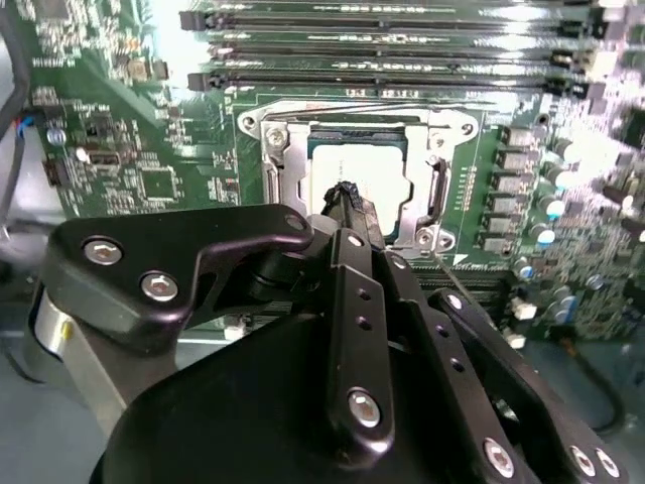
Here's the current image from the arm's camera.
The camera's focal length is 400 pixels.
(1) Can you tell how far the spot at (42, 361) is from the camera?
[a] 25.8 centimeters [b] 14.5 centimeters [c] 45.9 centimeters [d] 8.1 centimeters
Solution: [d]
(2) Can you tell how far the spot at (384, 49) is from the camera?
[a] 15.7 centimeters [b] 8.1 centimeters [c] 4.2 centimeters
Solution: [a]
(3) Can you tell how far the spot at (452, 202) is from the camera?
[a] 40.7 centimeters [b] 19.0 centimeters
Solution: [b]
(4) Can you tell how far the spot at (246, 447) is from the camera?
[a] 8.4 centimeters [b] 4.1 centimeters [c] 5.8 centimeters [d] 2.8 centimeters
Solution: [c]
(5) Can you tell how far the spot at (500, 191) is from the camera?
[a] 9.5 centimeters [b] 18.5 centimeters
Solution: [b]
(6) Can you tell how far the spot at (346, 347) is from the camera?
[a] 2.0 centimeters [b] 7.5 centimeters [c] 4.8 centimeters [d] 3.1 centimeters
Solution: [b]
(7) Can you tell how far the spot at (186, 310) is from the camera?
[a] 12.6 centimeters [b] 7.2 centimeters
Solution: [b]
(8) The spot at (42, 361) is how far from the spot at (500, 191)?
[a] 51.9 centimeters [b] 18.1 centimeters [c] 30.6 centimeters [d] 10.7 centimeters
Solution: [b]
